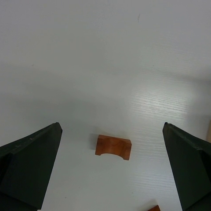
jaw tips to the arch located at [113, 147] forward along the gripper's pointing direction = 0.060 m
